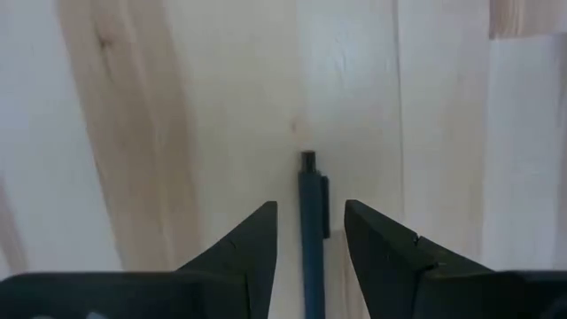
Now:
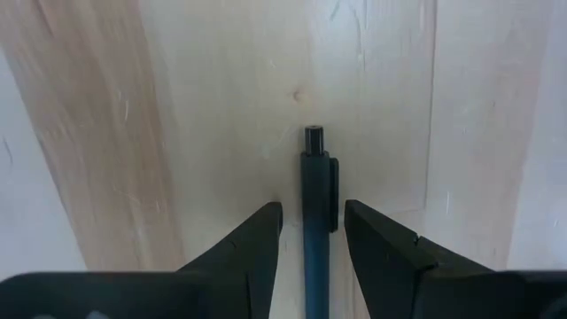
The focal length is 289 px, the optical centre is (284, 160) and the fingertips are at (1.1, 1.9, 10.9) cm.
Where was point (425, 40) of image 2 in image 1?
[392, 83]
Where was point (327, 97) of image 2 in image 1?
[317, 128]
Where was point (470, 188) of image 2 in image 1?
[438, 198]
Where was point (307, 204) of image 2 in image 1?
[303, 212]
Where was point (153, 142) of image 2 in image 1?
[183, 163]
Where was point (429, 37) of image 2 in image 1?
[395, 82]
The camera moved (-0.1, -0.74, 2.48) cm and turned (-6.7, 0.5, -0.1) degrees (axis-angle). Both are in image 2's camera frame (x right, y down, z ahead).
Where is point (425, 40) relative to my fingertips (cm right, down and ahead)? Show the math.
Same point in image 1: (392, 83)
Lens distortion: small
Corrected for the turn = (392, 83) rotated by (6.7, -0.5, 0.1) degrees = (393, 46)
Parallax in x = 393 − 425 = -32 px
Pixels from centre = 393 − 284 = 109 px
Depth = (focal length × move right − pixels from centre × move ahead) / parallax = (289 × (-0.1) − 109 × 2.48) / (-32) = (-28.9 − 270.32) / (-32) = -299.22 / (-32) = 9.4 cm
Right of the camera = (x − centre x) × depth / focal length = (425 − 284) × 9.4 / 289 = 4.6 cm
Down from the camera = (y − centre y) × depth / focal length = (40 − 160) × 9.4 / 289 = -3.9 cm
Offset = (right, down, depth) − fingertips = (4.6, -3.9, 9.4) − (1.1, 1.9, 10.9) = (3.5, -5.8, -1.5) cm
Between the fingers? no
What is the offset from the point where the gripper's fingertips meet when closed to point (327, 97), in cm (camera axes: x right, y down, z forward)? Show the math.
Same point in image 1: (317, 128)
Lens distortion: small
Corrected for the turn = (317, 128) rotated by (6.7, -0.5, 0.1) degrees = (315, 93)
Parallax in x = 315 − 327 = -12 px
Pixels from centre = 315 − 284 = 31 px
Depth = (focal length × move right − pixels from centre × move ahead) / parallax = (289 × (-0.1) − 31 × 2.48) / (-12) = (-28.9 − 76.88) / (-12) = -105.78 / (-12) = 8.8 cm
Right of the camera = (x − centre x) × depth / focal length = (327 − 284) × 8.8 / 289 = 1.3 cm
Down from the camera = (y − centre y) × depth / focal length = (97 − 160) × 8.8 / 289 = -1.9 cm
Offset = (right, down, depth) − fingertips = (1.3, -1.9, 8.8) − (1.1, 1.9, 10.9) = (0.2, -3.8, -2.1) cm
Between the fingers? no
